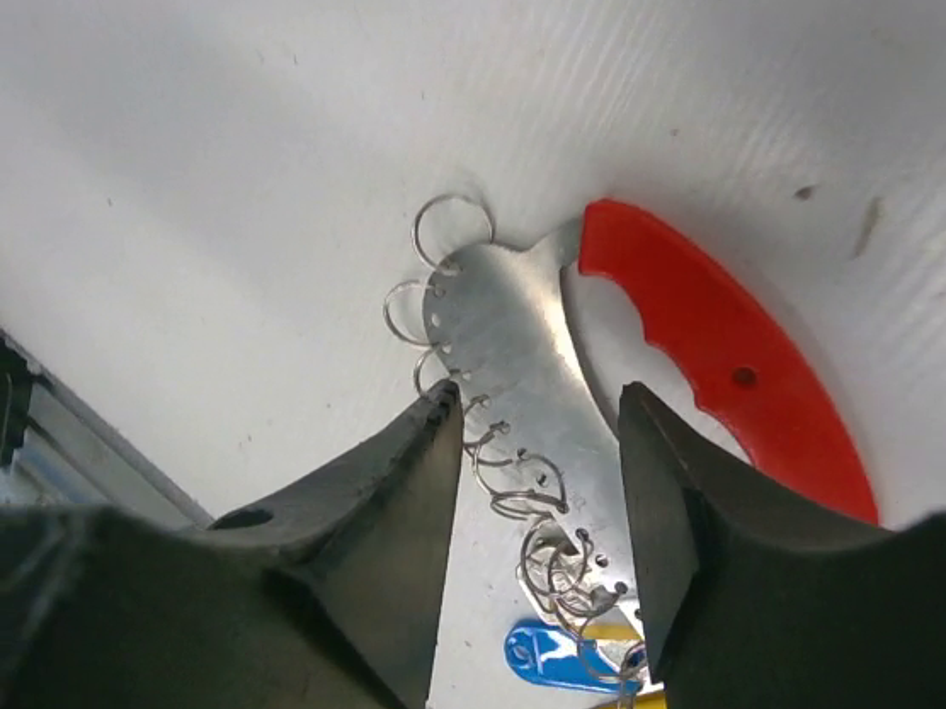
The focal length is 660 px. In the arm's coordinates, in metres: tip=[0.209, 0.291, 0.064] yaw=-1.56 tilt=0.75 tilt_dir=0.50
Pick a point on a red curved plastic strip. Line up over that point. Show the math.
Red curved plastic strip: pixel (723, 356)
Going straight down, the gripper lands at: (603, 346)
Gap right in the image ~ 0.034 m
Gap up in the image ~ 0.003 m
Image right, in the arm's axes = (cos(yaw), sin(yaw)) = (cos(-1.56), sin(-1.56)) = (0.011, -1.000)
Image up, in the arm's axes = (-sin(yaw), cos(yaw)) = (1.000, 0.011)
Move = gap right * image right + gap up * image up = 0.034 * (0.011, -1.000) + 0.003 * (1.000, 0.011) = (0.003, -0.034) m
New position = tip + move = (0.209, 0.291) + (0.003, -0.034) = (0.212, 0.257) m
Distance to move = sqrt(0.003**2 + (-0.034)**2) = 0.034 m
Already lined up (within 0.02 m)? 0.034 >= 0.02, so no
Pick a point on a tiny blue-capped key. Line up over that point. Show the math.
Tiny blue-capped key: pixel (552, 653)
Going straight down, the gripper lands at: (603, 346)
Gap right in the image ~ -0.015 m
Gap up in the image ~ -0.109 m
Image right, in the arm's axes = (cos(yaw), sin(yaw)) = (cos(-1.56), sin(-1.56)) = (0.011, -1.000)
Image up, in the arm's axes = (-sin(yaw), cos(yaw)) = (1.000, 0.011)
Move = gap right * image right + gap up * image up = -0.015 * (0.011, -1.000) + (-0.109) * (1.000, 0.011) = (-0.109, 0.014) m
New position = tip + move = (0.209, 0.291) + (-0.109, 0.014) = (0.100, 0.305) m
Distance to move = sqrt((-0.109)**2 + 0.014**2) = 0.110 m
Already lined up (within 0.02 m)? 0.110 >= 0.02, so no
